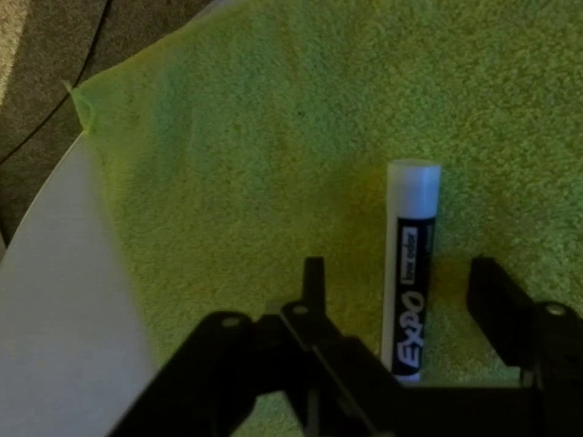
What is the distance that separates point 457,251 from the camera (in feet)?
0.56

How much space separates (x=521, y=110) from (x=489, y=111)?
0.01 meters

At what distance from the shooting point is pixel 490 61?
0.487ft

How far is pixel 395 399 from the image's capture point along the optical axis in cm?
8.1

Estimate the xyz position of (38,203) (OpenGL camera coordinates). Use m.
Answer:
(-0.163, 0.010, -0.299)

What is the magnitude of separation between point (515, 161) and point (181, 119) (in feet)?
0.50

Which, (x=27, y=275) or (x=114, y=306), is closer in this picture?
(x=114, y=306)

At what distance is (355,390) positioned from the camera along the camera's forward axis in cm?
8.4

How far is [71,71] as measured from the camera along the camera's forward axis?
1.43m

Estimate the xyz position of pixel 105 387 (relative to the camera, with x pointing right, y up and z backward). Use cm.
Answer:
(-13.2, -12.0, -32.5)

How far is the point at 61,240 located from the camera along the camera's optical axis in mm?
299

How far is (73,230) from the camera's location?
0.29m

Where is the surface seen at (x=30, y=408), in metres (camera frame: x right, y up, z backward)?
(-0.220, -0.160, -0.390)

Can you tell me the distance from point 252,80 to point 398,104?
6.6 centimetres

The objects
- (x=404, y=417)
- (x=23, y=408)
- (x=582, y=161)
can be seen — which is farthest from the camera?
(x=23, y=408)

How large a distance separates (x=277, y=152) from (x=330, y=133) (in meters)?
0.03

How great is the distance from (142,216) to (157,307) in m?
0.06

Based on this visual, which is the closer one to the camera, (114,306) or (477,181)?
(477,181)

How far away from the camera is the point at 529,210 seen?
15.5 cm

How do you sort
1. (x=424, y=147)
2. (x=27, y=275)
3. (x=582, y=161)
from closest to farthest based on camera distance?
(x=582, y=161) → (x=424, y=147) → (x=27, y=275)

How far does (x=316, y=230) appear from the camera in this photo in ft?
0.66

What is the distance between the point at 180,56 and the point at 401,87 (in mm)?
106
